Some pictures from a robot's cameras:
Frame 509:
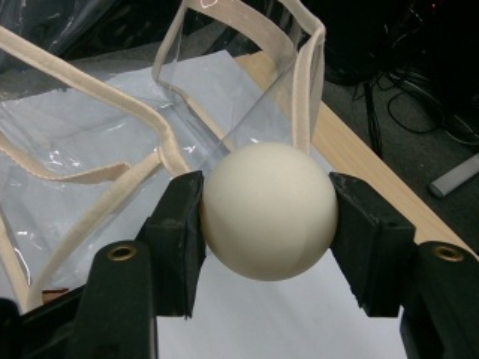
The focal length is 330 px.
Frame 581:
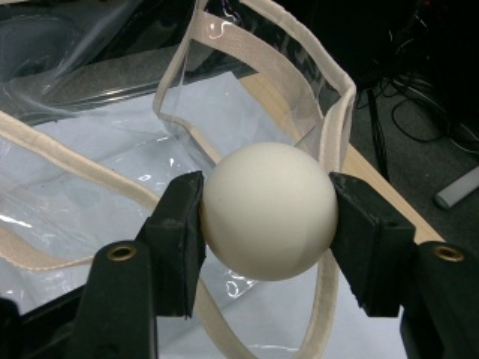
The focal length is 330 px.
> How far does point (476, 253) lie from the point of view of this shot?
1.158 m
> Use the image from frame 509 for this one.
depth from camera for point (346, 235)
0.082 m
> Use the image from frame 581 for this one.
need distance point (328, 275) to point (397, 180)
1.270 m
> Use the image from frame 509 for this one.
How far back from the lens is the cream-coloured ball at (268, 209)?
0.077 m
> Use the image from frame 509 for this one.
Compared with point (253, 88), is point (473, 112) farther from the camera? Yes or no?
yes
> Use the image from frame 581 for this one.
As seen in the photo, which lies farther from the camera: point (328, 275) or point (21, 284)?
point (21, 284)
